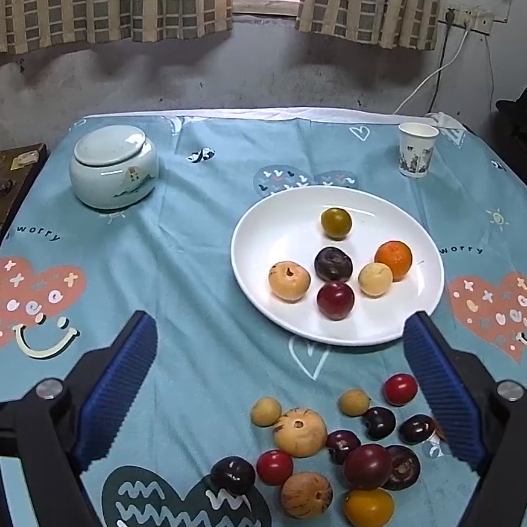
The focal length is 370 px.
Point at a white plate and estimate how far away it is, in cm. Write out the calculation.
Pixel: (280, 228)
Endpoints: (231, 244), (443, 287)
Size in pixels = √((443 - 231)² + (287 - 244)²) = 216 px
Actual size ≈ 25.1 cm
Depth = focal length · actual size / size in pixels = 370 · 25.1 / 216 = 43.0 cm
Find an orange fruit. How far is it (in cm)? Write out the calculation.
Pixel: (394, 252)
Endpoints: (382, 244), (408, 271)
Size in pixels = √((408 - 382)² + (271 - 244)²) = 37 px
Actual size ≈ 4.4 cm
Depth = focal length · actual size / size in pixels = 370 · 4.4 / 37 = 44.0 cm
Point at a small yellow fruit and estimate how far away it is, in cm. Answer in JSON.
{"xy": [266, 410], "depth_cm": 28.4}
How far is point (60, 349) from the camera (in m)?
0.313
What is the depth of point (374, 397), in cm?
31.4
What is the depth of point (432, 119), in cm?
78.7
